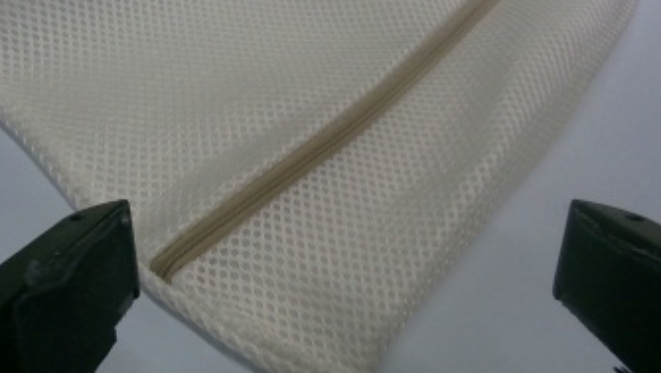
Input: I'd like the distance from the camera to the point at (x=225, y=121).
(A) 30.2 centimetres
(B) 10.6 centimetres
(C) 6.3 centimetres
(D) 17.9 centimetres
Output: (D)
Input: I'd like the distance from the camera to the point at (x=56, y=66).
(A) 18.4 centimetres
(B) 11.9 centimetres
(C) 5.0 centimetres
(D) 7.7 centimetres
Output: (A)
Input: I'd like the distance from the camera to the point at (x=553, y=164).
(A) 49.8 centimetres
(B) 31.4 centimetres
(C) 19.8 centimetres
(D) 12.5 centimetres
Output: (C)
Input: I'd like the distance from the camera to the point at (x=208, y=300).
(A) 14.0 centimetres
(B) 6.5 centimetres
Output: (A)
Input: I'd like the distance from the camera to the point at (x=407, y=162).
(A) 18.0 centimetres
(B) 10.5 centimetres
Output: (A)
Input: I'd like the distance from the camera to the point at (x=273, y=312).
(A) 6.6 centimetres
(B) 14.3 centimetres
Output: (B)
